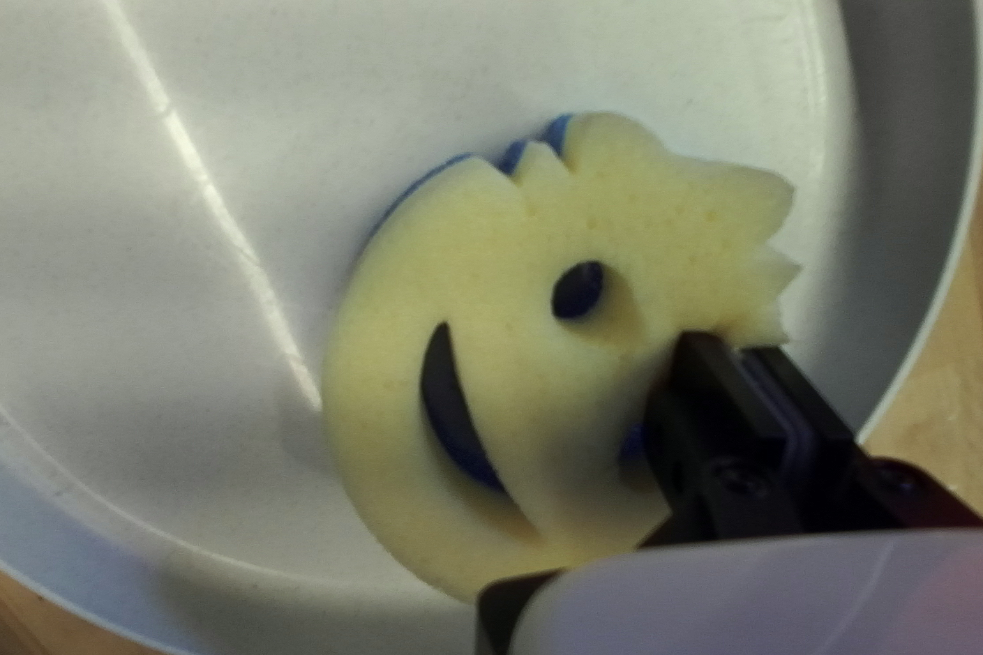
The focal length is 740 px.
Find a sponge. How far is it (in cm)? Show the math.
Location: (521, 336)
Opposite edges: (396, 559), (670, 152)
Size in the image = √((670 − 396)² + (559 − 152)²) = 491 px
True size ≈ 10.2 cm
Depth = focal length × true size / size in the image = 740 × 10.2 / 491 = 15.4 cm
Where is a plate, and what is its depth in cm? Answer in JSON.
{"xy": [74, 250], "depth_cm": 17.4}
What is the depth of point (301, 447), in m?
0.199
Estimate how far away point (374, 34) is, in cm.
15.9
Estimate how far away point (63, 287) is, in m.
0.177
